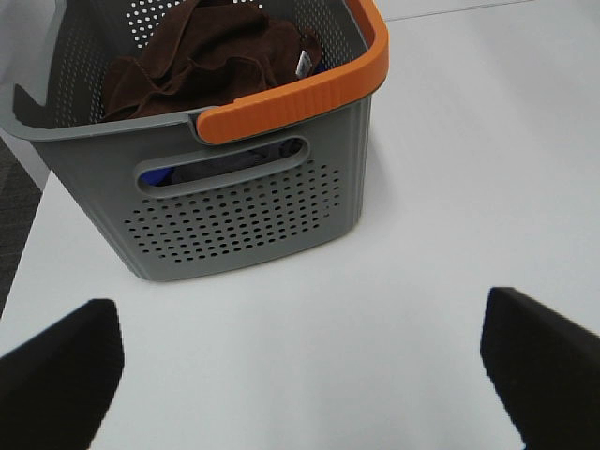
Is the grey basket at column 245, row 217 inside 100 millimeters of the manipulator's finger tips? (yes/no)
No
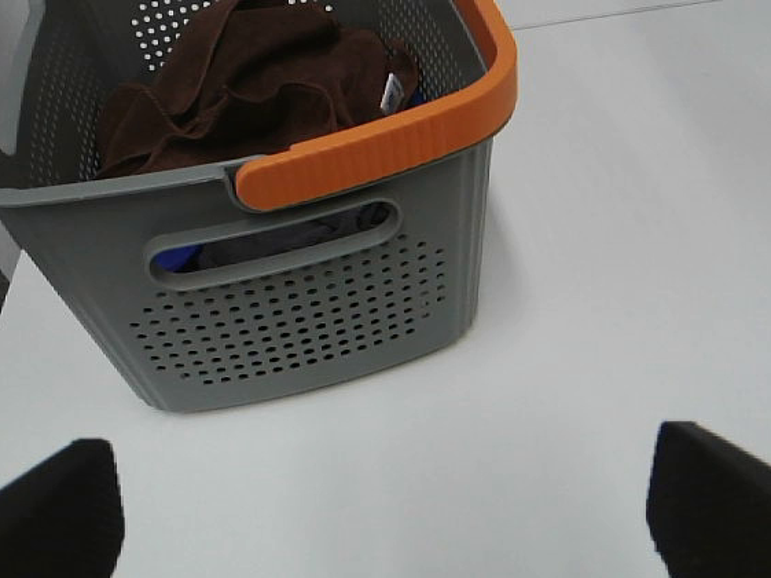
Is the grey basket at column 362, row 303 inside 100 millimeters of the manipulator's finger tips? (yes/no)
No
